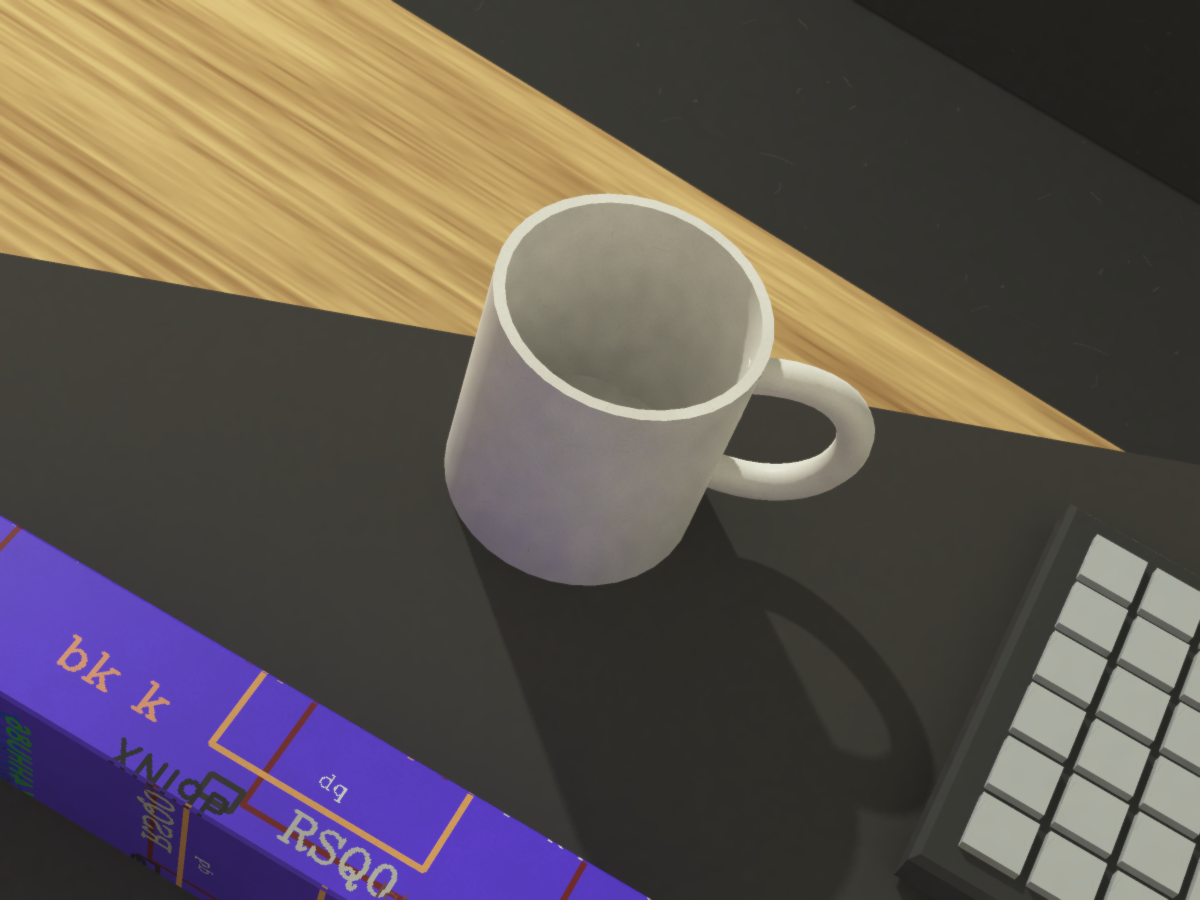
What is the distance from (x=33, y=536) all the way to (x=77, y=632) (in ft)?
0.088

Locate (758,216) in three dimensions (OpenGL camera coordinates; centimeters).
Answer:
(13.7, 20.2, -161.2)

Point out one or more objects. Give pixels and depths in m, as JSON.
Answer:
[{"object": "mug", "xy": [635, 344], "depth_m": 0.521}]

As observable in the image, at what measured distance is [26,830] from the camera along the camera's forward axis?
1.408ft

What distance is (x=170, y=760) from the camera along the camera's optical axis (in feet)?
1.308

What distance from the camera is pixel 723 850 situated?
1.527 ft

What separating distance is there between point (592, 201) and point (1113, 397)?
1191mm

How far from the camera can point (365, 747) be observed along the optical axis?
411 mm

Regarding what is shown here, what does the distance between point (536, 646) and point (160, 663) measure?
0.362 ft

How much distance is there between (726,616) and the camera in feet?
1.657

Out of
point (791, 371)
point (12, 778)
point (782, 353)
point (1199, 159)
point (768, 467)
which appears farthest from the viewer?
point (1199, 159)

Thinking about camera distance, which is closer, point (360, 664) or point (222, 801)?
point (222, 801)

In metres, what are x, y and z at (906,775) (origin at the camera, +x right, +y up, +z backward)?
(0.080, -0.085, -0.489)

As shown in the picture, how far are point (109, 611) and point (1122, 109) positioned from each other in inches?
58.26

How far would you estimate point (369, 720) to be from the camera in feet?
1.523

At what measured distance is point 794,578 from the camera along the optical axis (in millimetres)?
517

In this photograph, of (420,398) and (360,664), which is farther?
(420,398)

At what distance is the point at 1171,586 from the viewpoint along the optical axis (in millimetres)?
523
